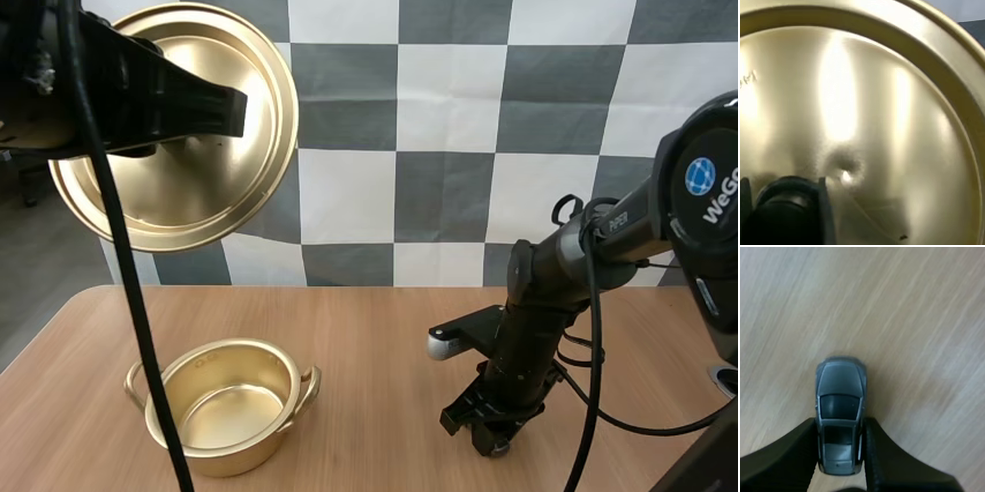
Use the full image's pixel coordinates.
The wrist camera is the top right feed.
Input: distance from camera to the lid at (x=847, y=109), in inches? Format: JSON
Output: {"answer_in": 5.8}
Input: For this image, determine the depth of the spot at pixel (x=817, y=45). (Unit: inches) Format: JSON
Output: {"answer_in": 5.8}
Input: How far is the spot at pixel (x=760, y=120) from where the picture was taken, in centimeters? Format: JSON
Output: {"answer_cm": 14.5}
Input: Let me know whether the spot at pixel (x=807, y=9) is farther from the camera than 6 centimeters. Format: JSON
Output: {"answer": true}
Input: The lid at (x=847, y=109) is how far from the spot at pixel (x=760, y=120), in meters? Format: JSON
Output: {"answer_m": 0.035}
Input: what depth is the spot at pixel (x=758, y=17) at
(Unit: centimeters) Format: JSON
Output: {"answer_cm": 14.3}
